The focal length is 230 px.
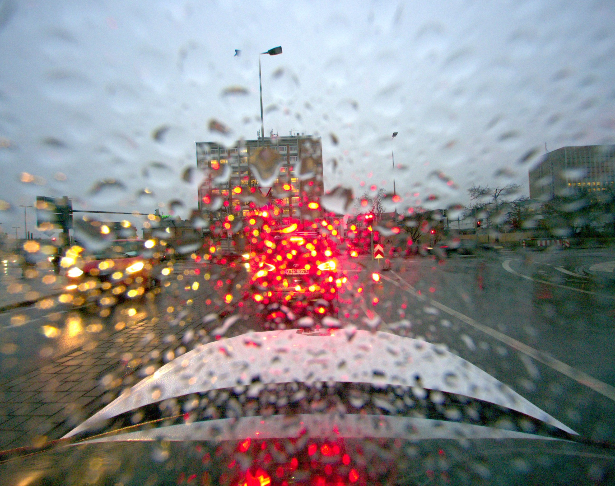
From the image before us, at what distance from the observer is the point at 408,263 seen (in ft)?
39.1

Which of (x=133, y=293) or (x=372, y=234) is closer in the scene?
(x=133, y=293)

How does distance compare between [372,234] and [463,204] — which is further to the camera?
[463,204]

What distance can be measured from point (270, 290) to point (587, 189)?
69.2 meters

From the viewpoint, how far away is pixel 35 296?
8428 millimetres

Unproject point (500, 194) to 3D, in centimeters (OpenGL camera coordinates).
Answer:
(3732, 921, -4561)

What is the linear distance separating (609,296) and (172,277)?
1291 cm

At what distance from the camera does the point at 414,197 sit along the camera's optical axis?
11.8 metres

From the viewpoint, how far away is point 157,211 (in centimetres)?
2588

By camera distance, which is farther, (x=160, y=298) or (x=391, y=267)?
(x=391, y=267)

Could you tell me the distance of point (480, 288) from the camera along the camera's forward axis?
7000 mm

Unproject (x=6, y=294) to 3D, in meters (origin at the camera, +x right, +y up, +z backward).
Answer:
(-13.13, -2.25, -9.91)

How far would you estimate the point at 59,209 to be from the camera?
18.0m

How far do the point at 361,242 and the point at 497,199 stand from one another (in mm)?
48669

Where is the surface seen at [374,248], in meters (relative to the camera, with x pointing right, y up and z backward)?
(3.40, -0.36, -12.47)

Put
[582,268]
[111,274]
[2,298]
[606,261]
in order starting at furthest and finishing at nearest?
1. [606,261]
2. [582,268]
3. [2,298]
4. [111,274]

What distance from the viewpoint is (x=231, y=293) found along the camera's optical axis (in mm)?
6745

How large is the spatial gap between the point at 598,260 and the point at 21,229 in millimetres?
88693

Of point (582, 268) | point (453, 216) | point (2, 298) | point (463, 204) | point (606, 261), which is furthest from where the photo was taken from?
point (453, 216)

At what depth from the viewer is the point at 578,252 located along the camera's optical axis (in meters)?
21.0

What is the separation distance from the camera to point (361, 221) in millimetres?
12674

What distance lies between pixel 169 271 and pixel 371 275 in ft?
30.7

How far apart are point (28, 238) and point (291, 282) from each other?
79935mm
